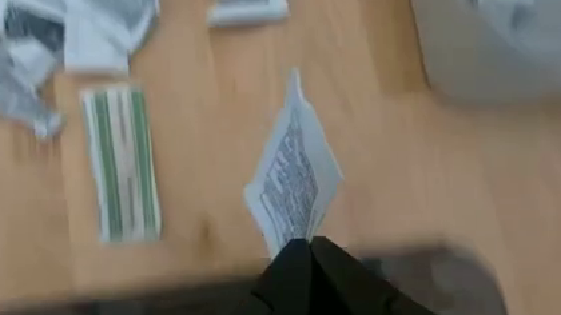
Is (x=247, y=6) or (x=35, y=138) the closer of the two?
(x=35, y=138)

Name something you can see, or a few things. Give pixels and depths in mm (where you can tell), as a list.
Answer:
- dark grey bin (237,300)
- green-striped strip (122,158): 241 mm
- packet (295,234)

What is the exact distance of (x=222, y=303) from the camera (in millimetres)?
225

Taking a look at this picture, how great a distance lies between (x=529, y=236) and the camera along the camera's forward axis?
244mm

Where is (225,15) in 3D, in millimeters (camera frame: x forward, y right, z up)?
(262, -34, 85)

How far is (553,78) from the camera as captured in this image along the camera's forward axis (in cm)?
21.2

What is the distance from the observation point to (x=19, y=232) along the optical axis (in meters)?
0.228

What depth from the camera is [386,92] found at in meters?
0.262

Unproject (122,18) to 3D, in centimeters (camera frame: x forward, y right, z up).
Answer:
(25.7, -9.4, 8.3)

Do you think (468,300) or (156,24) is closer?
(468,300)

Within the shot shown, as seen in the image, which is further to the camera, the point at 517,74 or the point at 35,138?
the point at 35,138

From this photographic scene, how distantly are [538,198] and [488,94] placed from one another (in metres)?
0.068

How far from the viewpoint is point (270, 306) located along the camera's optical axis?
0.220 feet

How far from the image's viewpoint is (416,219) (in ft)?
0.796

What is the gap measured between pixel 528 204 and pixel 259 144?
6.18 inches

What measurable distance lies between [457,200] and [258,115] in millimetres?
124

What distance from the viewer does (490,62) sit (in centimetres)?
20.4

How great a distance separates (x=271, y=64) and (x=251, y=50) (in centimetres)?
1.5
